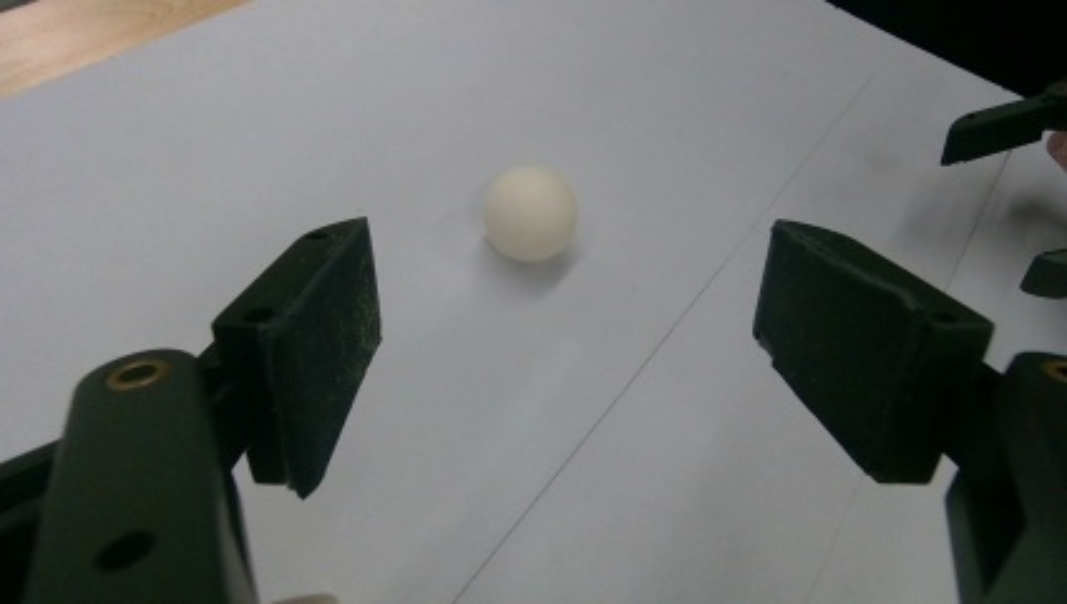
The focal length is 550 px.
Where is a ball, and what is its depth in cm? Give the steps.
Location: (529, 215)
Edge pixels: (481, 213), (577, 213)
Size in pixels = 577 - 481 = 96 px
Real size ~ 3.9 cm
Depth = focal length * real size / size in pixels = 550 * 3.9 / 96 = 22.3 cm
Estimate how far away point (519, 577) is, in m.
0.176
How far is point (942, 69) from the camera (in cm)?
38.6
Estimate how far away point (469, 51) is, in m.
0.317
